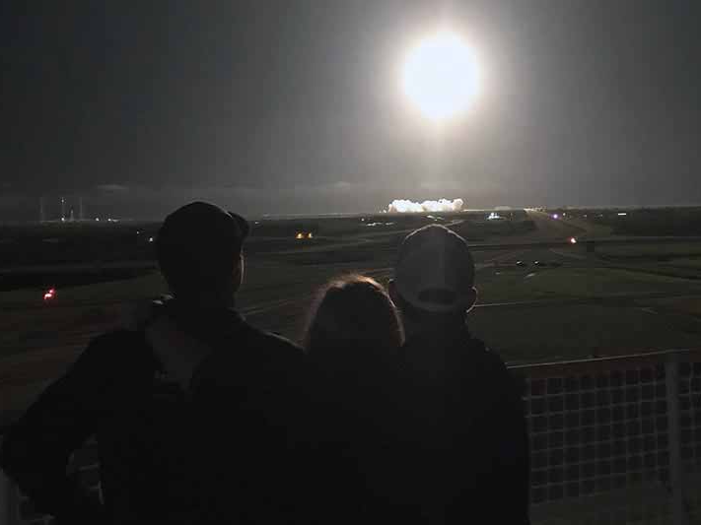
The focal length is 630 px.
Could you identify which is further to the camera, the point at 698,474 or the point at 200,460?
the point at 698,474

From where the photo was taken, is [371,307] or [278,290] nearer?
[371,307]

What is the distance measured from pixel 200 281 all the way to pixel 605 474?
115 inches

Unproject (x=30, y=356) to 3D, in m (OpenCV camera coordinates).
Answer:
(-6.82, 2.00, 13.46)

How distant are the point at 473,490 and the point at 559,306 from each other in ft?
58.3

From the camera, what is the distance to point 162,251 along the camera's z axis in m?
1.51

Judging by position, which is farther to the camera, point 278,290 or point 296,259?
point 296,259

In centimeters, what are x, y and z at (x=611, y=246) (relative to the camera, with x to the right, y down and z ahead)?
(1833, -110, 4385)

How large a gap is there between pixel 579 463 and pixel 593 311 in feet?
49.8

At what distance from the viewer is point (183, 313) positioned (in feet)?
4.75

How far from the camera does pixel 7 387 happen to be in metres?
10.6

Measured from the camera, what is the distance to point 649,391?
352 cm

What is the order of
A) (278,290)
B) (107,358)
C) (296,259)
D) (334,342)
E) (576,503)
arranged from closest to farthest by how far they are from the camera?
1. (107,358)
2. (334,342)
3. (576,503)
4. (278,290)
5. (296,259)

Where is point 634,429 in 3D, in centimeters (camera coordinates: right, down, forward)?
(159, 94, 350)

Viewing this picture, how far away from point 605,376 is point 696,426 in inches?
26.8

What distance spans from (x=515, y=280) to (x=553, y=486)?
2295 centimetres

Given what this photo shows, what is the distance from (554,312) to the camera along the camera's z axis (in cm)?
1747

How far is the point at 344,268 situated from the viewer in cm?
3141

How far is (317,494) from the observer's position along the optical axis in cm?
150

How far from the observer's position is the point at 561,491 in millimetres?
3370

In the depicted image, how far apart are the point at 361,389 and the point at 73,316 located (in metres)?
19.3

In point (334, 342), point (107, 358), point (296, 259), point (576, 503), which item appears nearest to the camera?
point (107, 358)

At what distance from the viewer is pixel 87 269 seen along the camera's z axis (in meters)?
10.2
